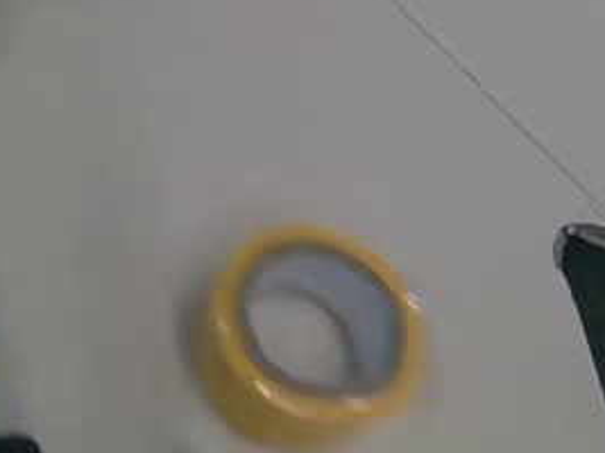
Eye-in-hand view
> how far away is the yellow tape roll at pixel <313, 263> from the camera in this shot
Around 7.7 in
> gripper aperture needed for the yellow tape roll at pixel <313, 263>?
Around 1.8 in
